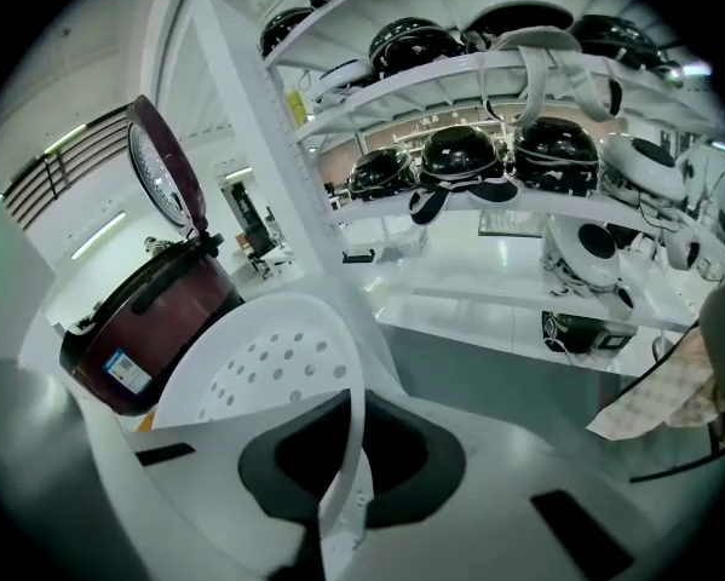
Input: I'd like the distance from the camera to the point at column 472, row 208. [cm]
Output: 54.1 cm
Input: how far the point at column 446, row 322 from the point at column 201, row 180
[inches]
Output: 197.1 in
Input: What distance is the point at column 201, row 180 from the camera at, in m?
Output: 2.827 m
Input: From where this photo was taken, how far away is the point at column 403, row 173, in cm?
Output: 84.6 cm
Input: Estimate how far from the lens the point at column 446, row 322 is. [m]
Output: 1.172 m
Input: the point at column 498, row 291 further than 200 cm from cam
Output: No
